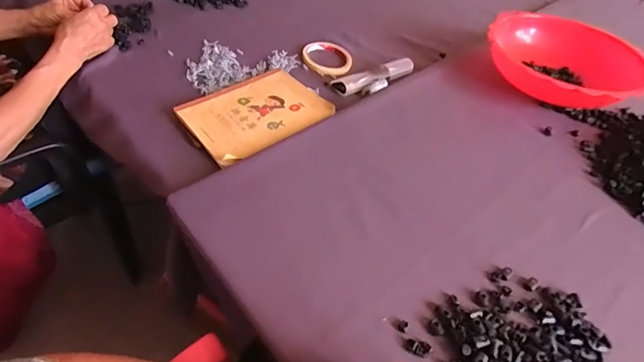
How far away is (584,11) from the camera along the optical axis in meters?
1.078

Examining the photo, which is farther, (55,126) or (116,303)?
(116,303)

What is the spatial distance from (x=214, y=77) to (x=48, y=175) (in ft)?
1.097

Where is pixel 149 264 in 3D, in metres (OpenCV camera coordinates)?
(-0.396, 0.190, 0.926)

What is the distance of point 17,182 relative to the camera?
2.051 feet

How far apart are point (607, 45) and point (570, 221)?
0.410 m

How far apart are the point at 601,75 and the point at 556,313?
0.531 m

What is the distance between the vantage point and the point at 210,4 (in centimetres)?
85.6

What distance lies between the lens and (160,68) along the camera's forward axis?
0.676 m

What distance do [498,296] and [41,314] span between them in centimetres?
88.1

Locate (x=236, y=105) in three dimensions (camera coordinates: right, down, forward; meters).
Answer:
(-0.135, -0.118, 0.633)

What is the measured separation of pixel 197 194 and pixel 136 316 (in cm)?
62.8

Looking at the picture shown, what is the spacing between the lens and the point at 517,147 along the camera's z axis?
66.5 cm

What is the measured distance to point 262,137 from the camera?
60.6 centimetres

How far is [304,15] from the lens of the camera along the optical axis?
0.887 m

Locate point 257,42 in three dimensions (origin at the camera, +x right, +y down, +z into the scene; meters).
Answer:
(-0.127, -0.270, 0.781)

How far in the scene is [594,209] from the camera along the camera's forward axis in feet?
1.996

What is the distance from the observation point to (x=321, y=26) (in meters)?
0.864

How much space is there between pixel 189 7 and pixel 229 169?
0.512 meters

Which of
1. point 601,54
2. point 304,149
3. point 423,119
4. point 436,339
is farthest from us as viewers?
point 601,54

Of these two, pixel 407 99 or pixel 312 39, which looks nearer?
pixel 407 99

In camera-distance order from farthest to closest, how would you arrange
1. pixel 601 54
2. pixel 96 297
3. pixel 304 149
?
pixel 96 297, pixel 601 54, pixel 304 149
